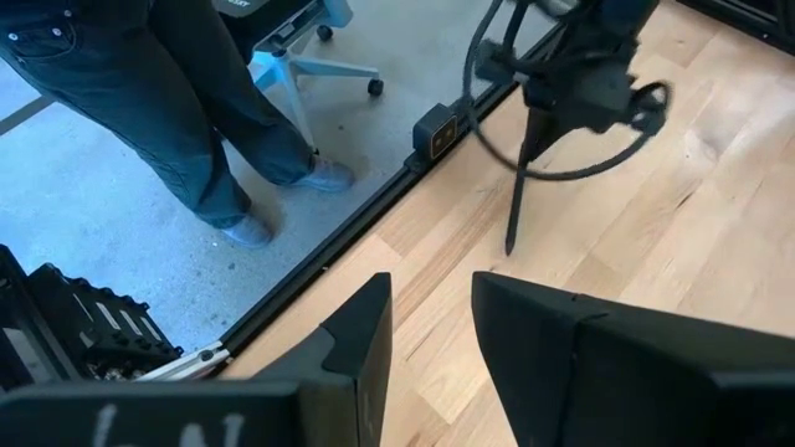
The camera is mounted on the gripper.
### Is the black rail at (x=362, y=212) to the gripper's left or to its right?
For the black rail at (x=362, y=212), it's left.

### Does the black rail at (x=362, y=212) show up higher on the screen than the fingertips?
Yes.

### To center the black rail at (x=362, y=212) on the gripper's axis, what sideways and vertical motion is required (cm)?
Move 5.0 cm to the left and 9.5 cm down.

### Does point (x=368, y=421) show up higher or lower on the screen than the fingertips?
Point (x=368, y=421) is lower in the camera image.

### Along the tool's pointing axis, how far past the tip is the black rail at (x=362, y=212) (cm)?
33.0 cm ahead.

